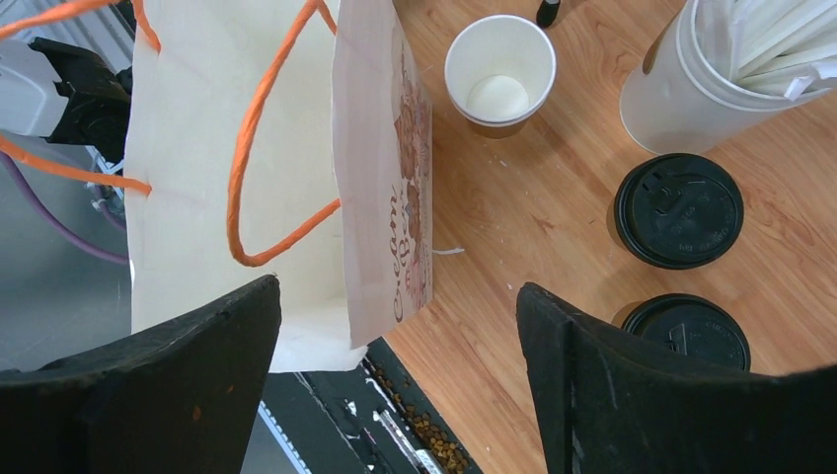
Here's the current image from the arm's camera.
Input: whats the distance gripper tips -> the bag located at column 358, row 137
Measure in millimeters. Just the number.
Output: 81
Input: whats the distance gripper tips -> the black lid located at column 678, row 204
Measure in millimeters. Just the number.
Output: 267
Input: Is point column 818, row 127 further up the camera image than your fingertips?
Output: yes
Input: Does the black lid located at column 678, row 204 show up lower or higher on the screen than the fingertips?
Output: higher
